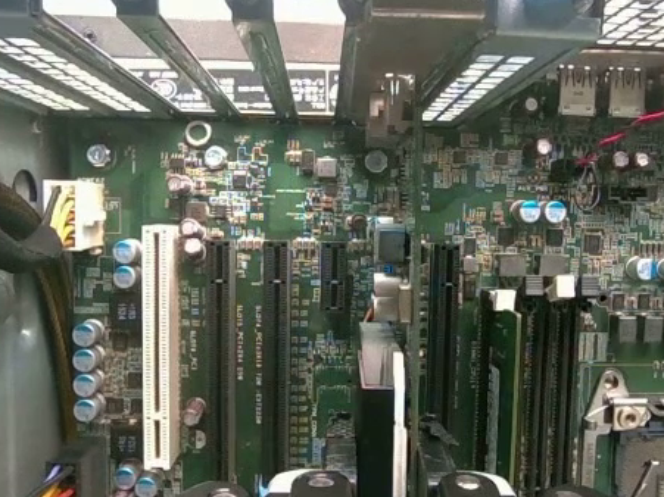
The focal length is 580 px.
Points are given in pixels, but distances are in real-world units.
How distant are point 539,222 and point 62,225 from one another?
16.5 cm

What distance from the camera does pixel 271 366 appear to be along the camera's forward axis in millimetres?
216

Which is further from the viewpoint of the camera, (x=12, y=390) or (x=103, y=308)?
(x=103, y=308)

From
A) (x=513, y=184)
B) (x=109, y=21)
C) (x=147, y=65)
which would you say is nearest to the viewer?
(x=109, y=21)

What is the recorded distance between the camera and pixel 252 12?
105 mm

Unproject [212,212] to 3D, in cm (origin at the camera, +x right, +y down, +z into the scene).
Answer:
(-4.3, -1.3, 21.4)

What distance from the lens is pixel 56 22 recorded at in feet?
0.367

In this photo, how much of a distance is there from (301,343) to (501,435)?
80 millimetres

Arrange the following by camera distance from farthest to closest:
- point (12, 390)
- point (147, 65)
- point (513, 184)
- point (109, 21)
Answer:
1. point (513, 184)
2. point (12, 390)
3. point (147, 65)
4. point (109, 21)

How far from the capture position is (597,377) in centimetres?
21.8

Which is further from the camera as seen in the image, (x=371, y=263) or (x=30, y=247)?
(x=371, y=263)

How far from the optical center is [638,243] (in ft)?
0.708

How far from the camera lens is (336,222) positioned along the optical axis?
0.705 feet

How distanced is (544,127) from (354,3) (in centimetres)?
13.1

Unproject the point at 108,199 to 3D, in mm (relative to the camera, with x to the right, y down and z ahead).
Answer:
(-81, -18, 213)

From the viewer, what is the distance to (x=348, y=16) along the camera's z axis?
4.15 inches

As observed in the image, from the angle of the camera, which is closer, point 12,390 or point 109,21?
point 109,21

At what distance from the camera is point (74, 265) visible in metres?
0.214

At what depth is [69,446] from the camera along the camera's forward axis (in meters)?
0.207

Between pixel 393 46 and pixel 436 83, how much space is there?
0.098ft

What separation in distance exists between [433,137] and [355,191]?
1.39 inches

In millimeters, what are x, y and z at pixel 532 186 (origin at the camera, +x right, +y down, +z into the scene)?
(75, -23, 215)

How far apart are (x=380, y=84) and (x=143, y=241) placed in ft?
0.329
